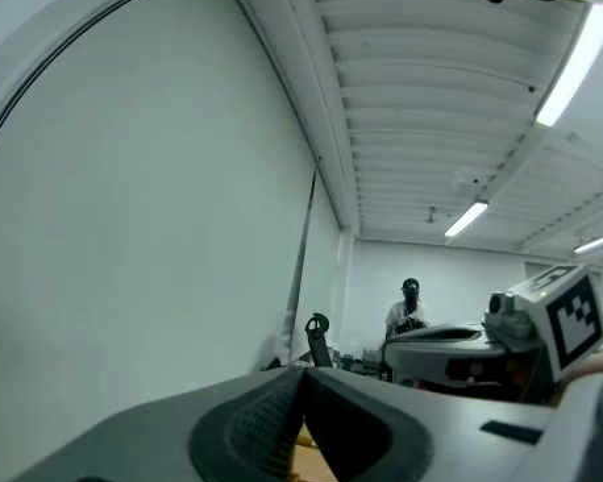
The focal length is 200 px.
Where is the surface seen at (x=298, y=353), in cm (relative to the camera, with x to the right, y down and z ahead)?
(-3.2, 110.7, 176.0)

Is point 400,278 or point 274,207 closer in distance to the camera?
point 274,207

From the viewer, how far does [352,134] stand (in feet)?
6.751

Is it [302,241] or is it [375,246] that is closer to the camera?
[302,241]

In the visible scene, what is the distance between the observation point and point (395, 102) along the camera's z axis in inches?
61.13

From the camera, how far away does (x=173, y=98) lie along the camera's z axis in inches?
20.19

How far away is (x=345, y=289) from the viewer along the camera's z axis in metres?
3.261

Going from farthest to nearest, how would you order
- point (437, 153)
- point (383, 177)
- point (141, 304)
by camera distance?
point (383, 177) > point (437, 153) > point (141, 304)

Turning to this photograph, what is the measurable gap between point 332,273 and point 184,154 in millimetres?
2772

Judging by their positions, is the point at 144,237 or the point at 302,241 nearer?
the point at 144,237

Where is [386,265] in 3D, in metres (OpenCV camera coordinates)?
(1.851, 0.505, 4.097)

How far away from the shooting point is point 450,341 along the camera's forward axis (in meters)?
0.121

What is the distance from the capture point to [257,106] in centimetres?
98.5

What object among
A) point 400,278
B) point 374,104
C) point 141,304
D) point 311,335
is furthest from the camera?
point 400,278

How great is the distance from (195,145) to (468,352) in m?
0.840

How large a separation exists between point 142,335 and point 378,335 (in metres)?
4.000

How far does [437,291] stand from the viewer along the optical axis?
11.718 ft

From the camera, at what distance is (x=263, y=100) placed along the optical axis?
1.042m

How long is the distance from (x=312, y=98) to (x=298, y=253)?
125.4cm

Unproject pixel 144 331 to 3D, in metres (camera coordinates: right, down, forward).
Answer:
(-0.458, 0.249, 0.446)

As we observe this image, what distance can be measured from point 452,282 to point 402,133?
3366 millimetres

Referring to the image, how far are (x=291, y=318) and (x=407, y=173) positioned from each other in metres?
2.326

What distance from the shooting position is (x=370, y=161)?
240.3 cm
